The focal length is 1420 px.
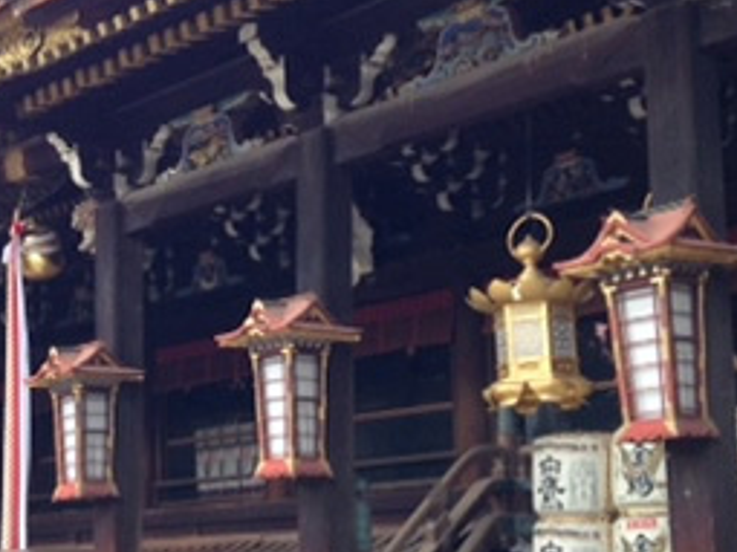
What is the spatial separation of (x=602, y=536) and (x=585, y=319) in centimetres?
326

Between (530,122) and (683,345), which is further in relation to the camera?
(530,122)

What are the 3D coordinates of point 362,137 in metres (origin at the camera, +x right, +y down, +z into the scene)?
(-0.04, -0.86, 9.03)

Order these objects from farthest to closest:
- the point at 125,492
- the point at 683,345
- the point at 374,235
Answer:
1. the point at 374,235
2. the point at 125,492
3. the point at 683,345

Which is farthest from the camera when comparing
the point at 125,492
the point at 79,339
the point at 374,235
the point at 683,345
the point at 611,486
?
the point at 79,339

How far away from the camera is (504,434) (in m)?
11.5

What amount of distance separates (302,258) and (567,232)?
296 cm

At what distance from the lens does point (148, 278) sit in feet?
47.1

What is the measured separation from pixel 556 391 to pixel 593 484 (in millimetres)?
610

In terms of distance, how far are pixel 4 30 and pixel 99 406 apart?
2701mm

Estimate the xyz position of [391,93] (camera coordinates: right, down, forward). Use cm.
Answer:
(13, -113, 903)

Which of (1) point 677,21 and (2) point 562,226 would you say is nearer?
(1) point 677,21

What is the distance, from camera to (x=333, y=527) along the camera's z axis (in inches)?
348

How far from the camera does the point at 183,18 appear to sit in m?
9.14

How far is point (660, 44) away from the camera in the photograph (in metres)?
7.48

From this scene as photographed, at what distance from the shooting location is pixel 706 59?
744cm

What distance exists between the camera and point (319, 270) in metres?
9.07

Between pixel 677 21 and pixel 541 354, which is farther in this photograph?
pixel 541 354

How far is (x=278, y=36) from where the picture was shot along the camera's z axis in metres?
9.17

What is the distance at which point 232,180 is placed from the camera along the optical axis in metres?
9.78

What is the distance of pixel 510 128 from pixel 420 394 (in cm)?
279

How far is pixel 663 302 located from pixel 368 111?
279 centimetres

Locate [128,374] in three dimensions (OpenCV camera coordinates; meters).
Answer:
(-1.72, 0.70, 10.09)
